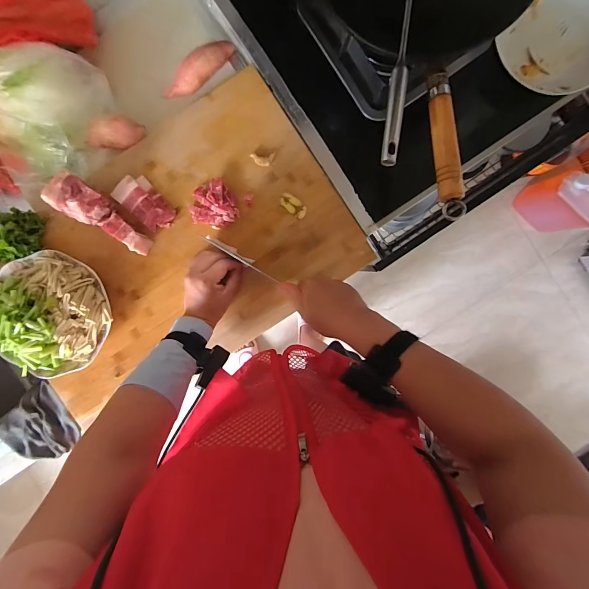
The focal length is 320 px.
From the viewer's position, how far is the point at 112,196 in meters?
0.516

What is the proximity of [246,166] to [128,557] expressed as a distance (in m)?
0.507

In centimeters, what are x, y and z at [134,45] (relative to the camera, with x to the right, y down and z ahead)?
(-27.7, -43.1, 53.7)

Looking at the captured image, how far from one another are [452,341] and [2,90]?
1473mm

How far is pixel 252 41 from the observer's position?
1.749 feet

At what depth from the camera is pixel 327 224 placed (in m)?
0.541

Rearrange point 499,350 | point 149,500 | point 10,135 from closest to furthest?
point 149,500
point 10,135
point 499,350

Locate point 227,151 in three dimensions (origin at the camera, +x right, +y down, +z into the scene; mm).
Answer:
(-113, -242, 530)

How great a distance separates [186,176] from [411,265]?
3.443 feet

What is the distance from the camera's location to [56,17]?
17.36 inches

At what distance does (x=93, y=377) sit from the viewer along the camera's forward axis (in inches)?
21.84

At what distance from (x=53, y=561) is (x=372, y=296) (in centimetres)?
123.1

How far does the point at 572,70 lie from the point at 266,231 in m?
0.561

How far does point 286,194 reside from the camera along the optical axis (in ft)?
1.748

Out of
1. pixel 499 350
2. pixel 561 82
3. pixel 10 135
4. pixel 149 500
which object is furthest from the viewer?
pixel 499 350

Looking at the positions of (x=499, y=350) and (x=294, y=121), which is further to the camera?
(x=499, y=350)

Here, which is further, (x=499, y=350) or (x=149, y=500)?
(x=499, y=350)

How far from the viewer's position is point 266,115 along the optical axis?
52.0 cm

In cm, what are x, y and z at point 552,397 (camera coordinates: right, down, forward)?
(107.4, 43.0, 138.2)

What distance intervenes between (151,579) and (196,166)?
0.523 metres

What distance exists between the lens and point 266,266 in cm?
53.7

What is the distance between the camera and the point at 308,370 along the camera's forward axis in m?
0.527
